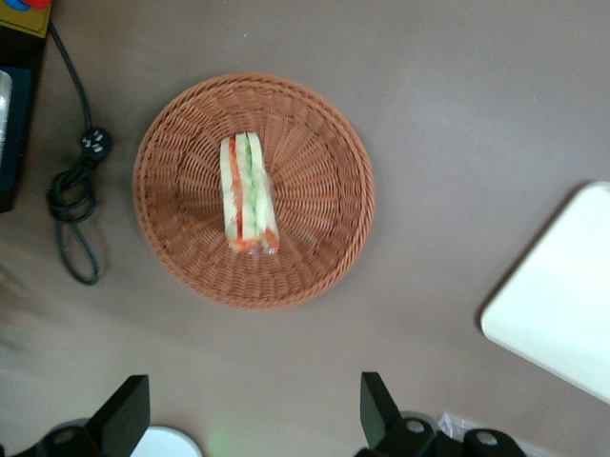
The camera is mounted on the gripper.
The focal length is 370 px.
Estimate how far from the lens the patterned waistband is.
There isn't a patterned waistband in this view.
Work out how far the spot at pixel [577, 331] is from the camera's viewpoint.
The estimated depth of the spot at pixel [577, 331] from the camera is 544 mm.
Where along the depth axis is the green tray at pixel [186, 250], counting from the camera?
I can't find the green tray in this picture.
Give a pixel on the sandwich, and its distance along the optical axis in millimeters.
[249, 195], 394 mm
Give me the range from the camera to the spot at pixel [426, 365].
Looking through the camera, the spot at pixel [426, 365] is about 562 mm away.
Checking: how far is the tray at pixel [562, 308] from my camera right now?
The tray at pixel [562, 308] sits 534 mm from the camera.
